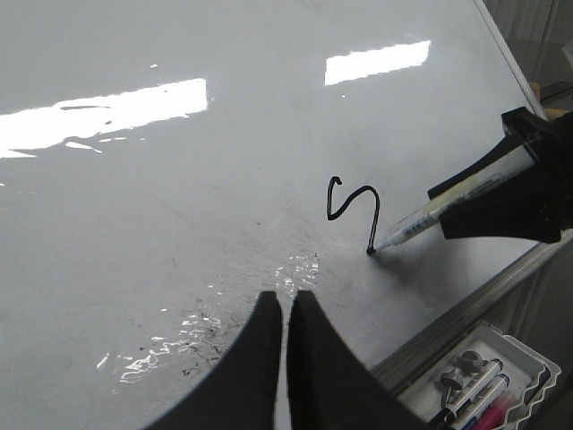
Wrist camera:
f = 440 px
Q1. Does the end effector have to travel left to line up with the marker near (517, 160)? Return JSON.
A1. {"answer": false}

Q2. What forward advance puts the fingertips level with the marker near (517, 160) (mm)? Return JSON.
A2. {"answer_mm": 182}

